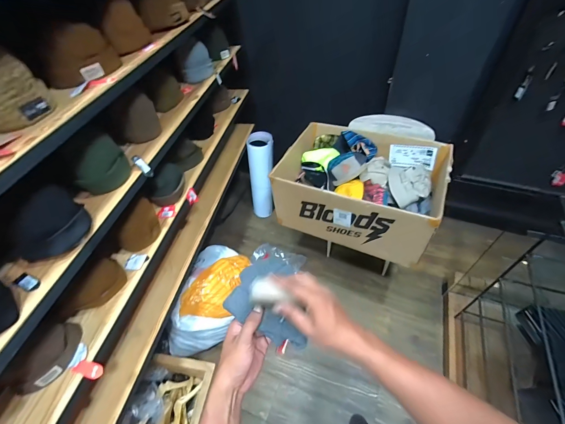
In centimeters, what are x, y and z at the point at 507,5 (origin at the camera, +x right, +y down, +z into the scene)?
(79.3, -72.8, 93.6)

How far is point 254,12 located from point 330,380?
1.874 metres

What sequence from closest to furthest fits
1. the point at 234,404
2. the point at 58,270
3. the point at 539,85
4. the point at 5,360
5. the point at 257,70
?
the point at 234,404
the point at 5,360
the point at 58,270
the point at 539,85
the point at 257,70

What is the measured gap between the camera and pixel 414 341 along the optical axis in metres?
1.378

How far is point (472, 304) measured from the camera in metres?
1.256

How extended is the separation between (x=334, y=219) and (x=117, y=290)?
0.849 metres

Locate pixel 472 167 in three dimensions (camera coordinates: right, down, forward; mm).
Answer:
(1116, -260, 1562)

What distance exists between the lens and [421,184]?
3.925 ft

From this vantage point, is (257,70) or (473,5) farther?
(257,70)

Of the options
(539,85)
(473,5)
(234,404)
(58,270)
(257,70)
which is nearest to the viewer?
(234,404)

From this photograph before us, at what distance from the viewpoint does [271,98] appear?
1.684 m

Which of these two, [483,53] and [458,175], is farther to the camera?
[458,175]

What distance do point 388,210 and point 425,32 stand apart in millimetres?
819

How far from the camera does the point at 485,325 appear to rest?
115.0 centimetres

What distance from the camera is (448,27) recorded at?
109.3 cm

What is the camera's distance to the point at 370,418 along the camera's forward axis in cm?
117.9

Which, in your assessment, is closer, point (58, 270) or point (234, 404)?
point (234, 404)

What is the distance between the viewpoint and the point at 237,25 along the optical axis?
4.656 ft

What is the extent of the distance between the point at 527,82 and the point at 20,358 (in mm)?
1986

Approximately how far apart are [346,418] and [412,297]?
0.761 metres

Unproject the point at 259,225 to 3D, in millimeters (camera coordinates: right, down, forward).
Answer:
(-173, 100, 2022)

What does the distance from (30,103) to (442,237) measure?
195.9cm

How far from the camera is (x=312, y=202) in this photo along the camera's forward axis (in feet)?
3.814
